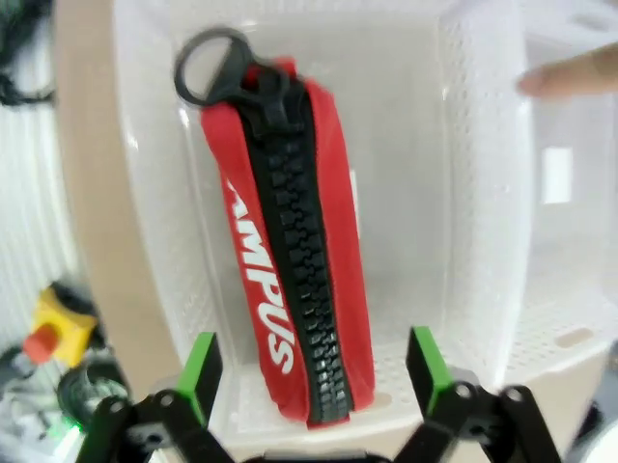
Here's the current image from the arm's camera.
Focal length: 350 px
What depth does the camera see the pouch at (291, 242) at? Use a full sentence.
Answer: The pouch at (291, 242) is at a depth of 14.7 centimetres.
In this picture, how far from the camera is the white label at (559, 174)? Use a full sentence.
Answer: From the look of it, the white label at (559, 174) is 25.6 centimetres from the camera.
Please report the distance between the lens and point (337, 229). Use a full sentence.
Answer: Point (337, 229) sits 15.9 centimetres from the camera.
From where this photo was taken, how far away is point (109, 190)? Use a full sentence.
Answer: In camera coordinates, point (109, 190) has a depth of 22.4 centimetres.
